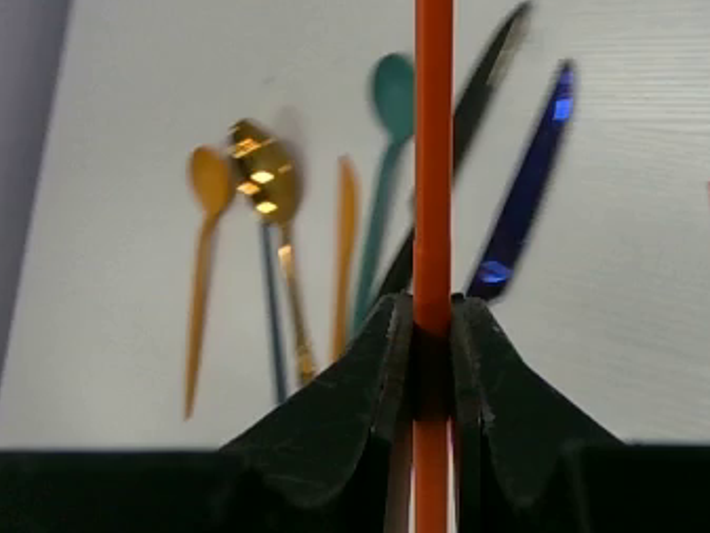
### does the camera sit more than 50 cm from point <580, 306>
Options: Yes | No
No

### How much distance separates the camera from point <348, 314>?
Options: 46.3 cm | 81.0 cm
46.3 cm

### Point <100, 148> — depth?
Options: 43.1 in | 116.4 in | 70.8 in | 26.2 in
26.2 in

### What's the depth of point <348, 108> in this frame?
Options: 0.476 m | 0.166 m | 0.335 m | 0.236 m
0.476 m

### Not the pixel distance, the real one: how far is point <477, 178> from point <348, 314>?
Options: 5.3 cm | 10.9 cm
10.9 cm

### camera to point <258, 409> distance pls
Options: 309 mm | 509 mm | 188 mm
509 mm

